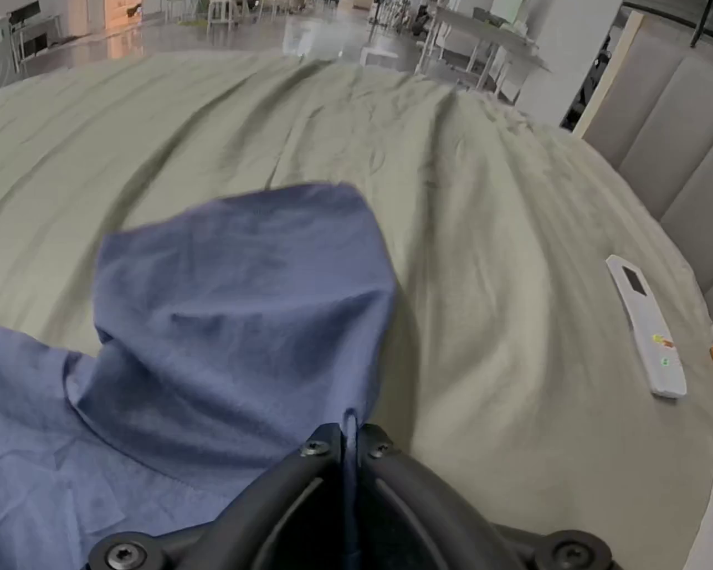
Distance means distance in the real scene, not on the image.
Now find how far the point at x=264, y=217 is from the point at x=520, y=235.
Just about 19.4 cm.

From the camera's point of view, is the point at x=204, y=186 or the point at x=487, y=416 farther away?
I think the point at x=204, y=186.

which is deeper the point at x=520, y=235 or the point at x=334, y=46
The point at x=334, y=46 is further.

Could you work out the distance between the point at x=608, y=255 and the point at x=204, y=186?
Roughly 37.2 cm.

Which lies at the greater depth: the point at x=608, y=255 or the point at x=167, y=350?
It's the point at x=608, y=255.

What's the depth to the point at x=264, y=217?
Close to 18.0 cm.

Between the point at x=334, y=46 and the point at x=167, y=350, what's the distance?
About 396.5 cm apart.

